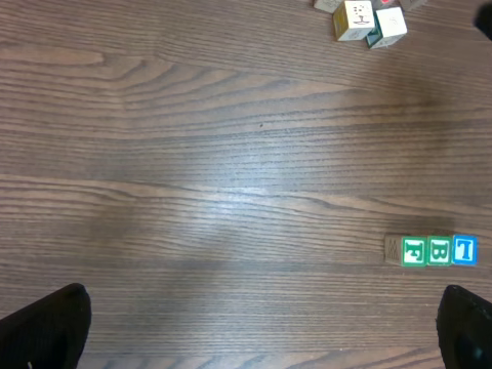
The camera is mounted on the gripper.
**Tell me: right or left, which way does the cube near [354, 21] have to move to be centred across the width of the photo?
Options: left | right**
left

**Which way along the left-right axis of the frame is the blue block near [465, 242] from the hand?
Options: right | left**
right

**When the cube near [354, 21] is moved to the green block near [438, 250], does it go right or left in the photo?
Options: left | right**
right

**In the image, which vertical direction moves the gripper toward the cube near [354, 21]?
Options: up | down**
up

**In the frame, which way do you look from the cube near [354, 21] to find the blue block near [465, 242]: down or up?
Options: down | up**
down

